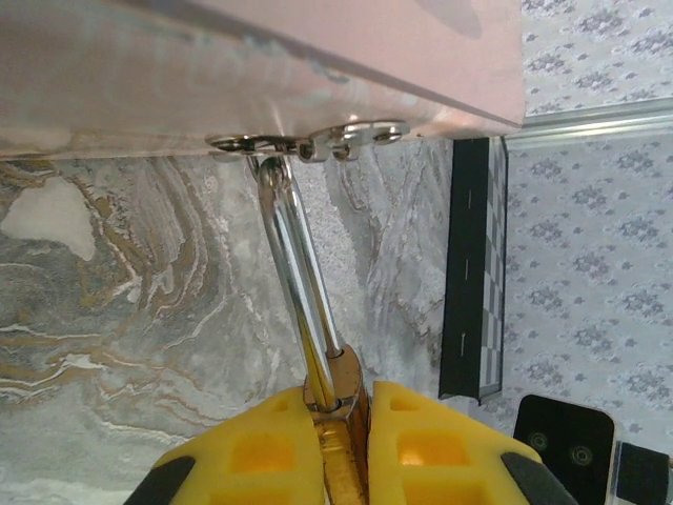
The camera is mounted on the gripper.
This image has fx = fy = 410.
### Find the distance between point (490, 257) and the padlock at (312, 317).
(A) 1.334 m (B) 0.245 m (C) 0.759 m (D) 0.431 m
D

### What distance separates the metal hasp at (306, 142) from the camera?
(A) 0.207 m (B) 0.066 m (C) 0.096 m (D) 0.141 m
B

### How far is point (571, 181) to the metal hasp at (306, 142)?
(A) 0.318 m (B) 0.488 m (C) 0.207 m (D) 0.749 m
D

### The padlock at (312, 317) is how far from the camera?
(A) 0.240 m (B) 0.071 m (C) 0.160 m (D) 0.106 m
B

### distance camera point (341, 170)
(A) 0.234 m (B) 0.943 m (C) 0.469 m
A

